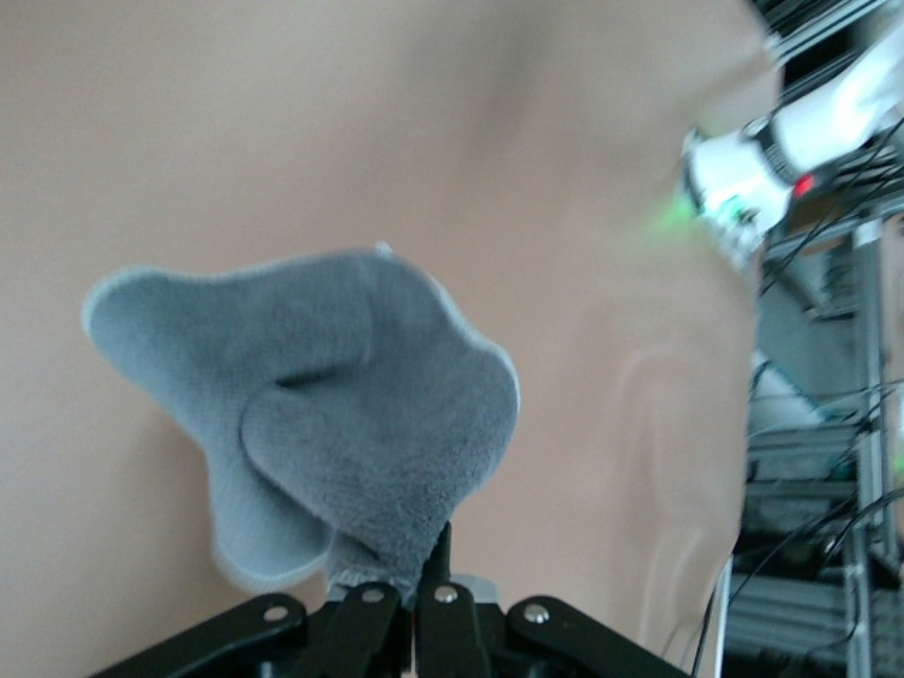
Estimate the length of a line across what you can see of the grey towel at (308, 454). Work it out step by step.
Real size ≈ 9.5 cm
Edge pixels: (293, 260), (318, 566)
Apparent size = sqrt((318 - 293)^2 + (566 - 260)^2) = 307 px
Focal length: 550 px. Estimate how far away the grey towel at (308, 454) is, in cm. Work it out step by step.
Depth = focal length * real size / apparent size = 550 * 9.5 / 307 = 17.0 cm
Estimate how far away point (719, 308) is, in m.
0.920
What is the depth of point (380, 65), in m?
0.610
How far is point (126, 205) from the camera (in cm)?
42.7
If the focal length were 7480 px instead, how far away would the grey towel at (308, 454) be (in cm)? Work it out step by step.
Depth = focal length * real size / apparent size = 7480 * 9.5 / 307 = 231.5 cm
